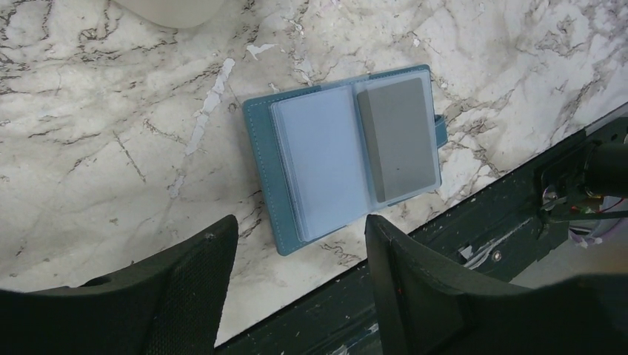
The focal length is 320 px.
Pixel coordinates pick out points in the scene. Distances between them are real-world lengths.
Prompt: Give an estimate of the distance between pixel 523,206 and pixel 356,198.
Response: 235 millimetres

Prompt: What is the direct line distance between pixel 567,200 and pixel 226,78?
Response: 401 millimetres

Prompt: which is nearer, pixel 226,78 or pixel 567,200
Response: pixel 226,78

Prompt: Please identify which of pixel 87,222 and pixel 523,206 is nearest the camera.
Response: pixel 87,222

Prompt: Along the viewing direction, how far away is pixel 132,231?
Response: 184 millimetres

